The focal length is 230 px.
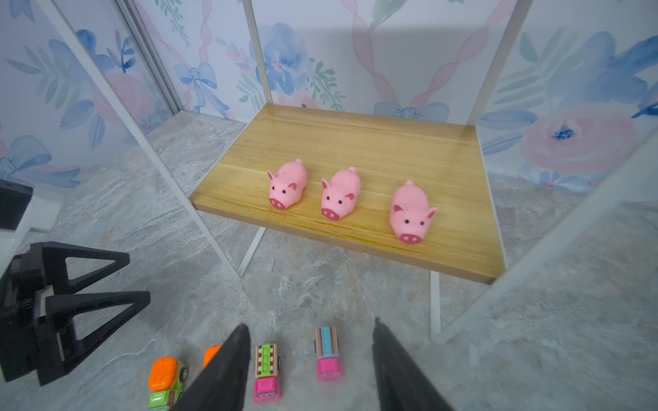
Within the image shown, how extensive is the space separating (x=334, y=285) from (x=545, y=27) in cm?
45.7

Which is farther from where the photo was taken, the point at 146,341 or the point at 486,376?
the point at 146,341

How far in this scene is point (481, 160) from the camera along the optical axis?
0.812ft

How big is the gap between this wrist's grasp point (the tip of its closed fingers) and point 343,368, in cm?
23.2

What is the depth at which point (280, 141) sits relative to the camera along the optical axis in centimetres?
29.6

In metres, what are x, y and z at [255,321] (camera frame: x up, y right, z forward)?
(-0.151, -0.077, 0.319)

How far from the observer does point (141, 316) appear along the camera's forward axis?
13.11 inches

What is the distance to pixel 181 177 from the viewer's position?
518 millimetres

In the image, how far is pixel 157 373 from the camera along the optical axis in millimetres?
256

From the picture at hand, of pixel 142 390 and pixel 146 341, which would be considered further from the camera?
pixel 146 341

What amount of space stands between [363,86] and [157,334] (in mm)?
533

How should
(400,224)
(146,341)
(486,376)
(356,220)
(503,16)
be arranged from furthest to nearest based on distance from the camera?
(503,16) > (146,341) > (486,376) > (356,220) > (400,224)

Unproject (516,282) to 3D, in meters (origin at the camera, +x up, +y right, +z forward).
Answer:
(-0.049, 0.140, 0.157)

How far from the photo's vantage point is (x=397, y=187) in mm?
232

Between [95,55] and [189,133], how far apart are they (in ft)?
0.814

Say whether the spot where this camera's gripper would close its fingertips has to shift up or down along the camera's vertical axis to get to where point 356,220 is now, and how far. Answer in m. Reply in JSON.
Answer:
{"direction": "up", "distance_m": 0.037}

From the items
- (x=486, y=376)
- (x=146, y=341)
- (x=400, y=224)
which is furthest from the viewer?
(x=146, y=341)

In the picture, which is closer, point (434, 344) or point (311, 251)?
point (434, 344)

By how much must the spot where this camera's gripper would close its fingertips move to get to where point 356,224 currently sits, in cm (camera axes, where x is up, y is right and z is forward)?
(3.3, 4.1, 11.3)

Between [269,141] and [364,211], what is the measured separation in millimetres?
155

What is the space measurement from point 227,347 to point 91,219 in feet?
1.819

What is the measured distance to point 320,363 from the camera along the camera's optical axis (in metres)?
0.260

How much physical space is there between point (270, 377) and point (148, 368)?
167 millimetres

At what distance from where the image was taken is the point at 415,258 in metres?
0.184

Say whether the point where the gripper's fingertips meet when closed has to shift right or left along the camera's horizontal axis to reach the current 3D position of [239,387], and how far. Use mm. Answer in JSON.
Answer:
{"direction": "left", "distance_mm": 24}

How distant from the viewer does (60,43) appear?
49.0 cm

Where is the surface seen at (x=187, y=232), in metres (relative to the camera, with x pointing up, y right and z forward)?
(-0.047, -0.226, 0.422)
